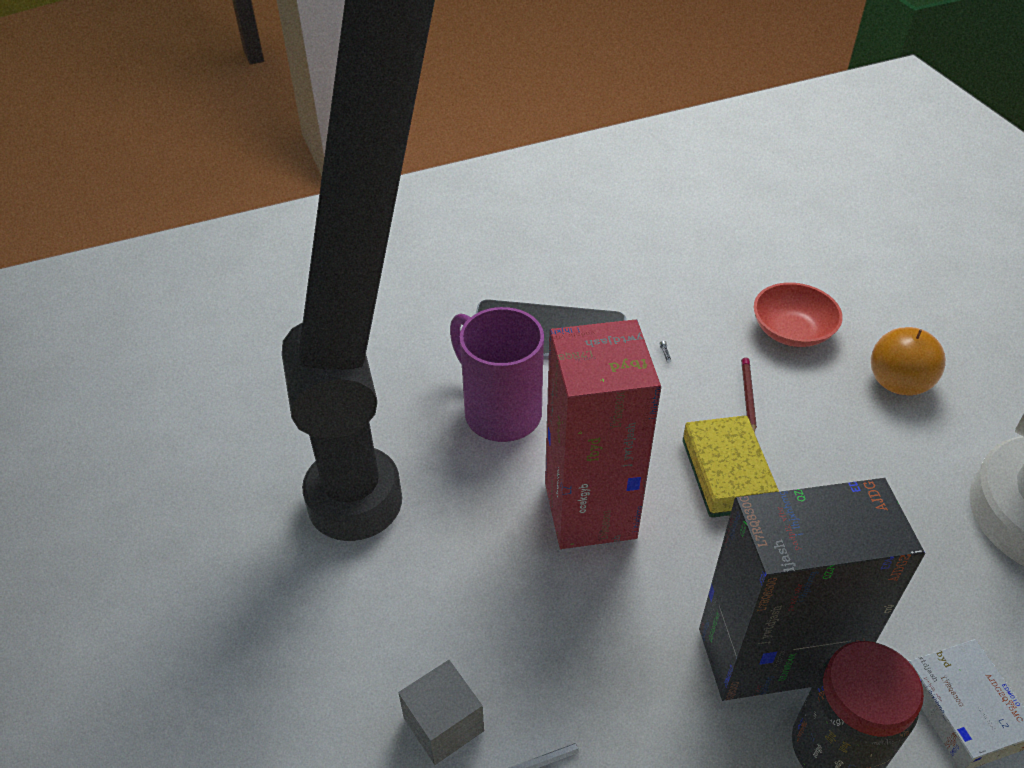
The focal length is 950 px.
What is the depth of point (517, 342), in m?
0.88
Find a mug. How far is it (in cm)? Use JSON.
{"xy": [500, 387], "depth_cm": 82.1}
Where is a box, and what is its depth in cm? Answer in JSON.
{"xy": [804, 582], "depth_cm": 59.0}
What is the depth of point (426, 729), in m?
0.65
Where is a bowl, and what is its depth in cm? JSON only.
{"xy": [797, 314], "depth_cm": 98.3}
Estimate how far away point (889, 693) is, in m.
0.60
